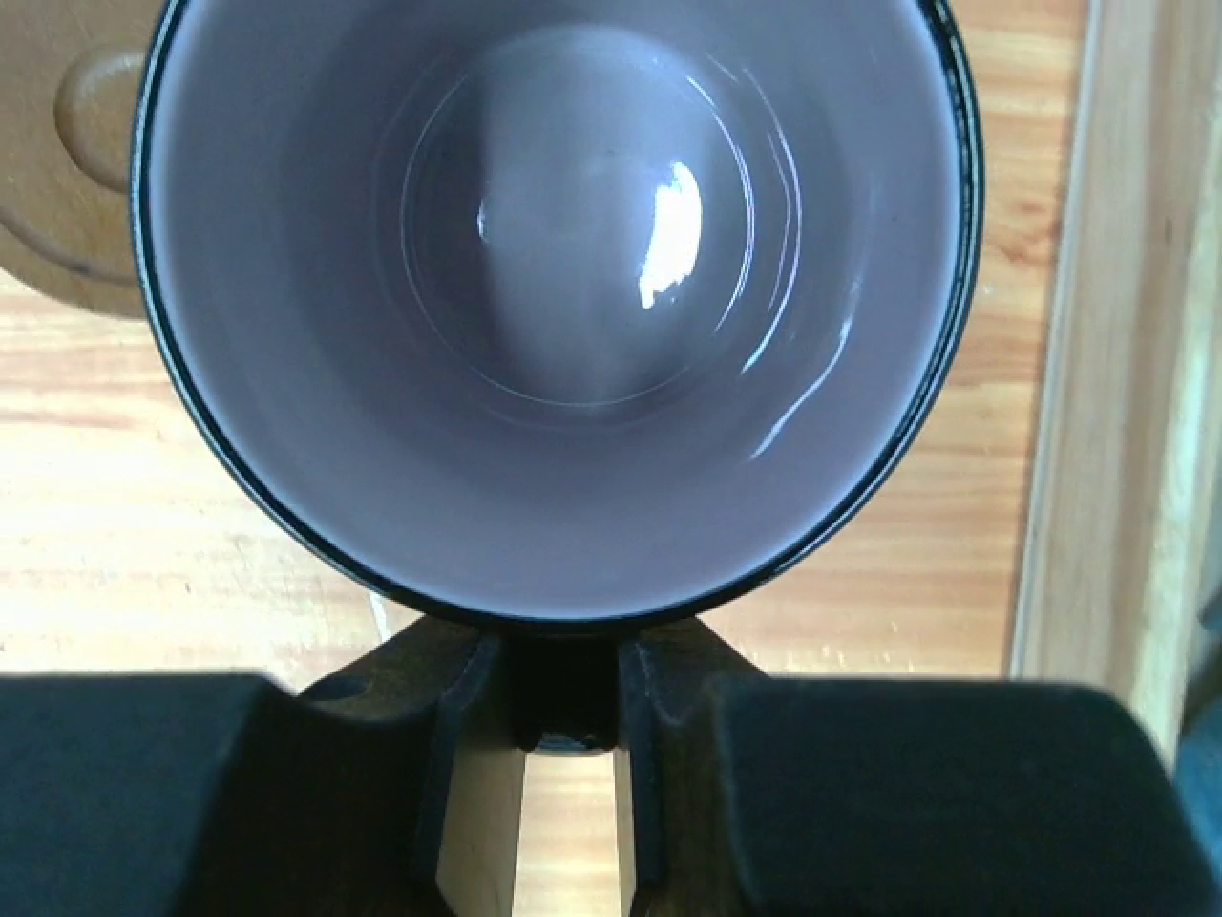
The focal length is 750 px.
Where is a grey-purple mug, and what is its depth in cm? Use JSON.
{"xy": [558, 304], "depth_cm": 13.8}
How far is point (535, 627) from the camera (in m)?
0.09
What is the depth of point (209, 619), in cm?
22.5
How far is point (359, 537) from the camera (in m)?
0.09
